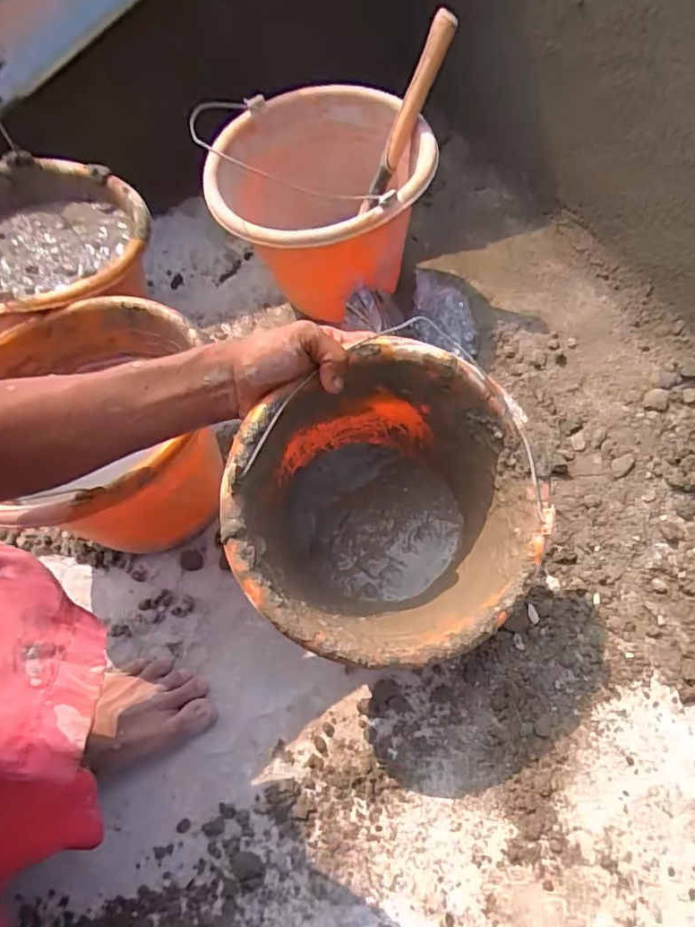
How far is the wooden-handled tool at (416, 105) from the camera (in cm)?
61.4
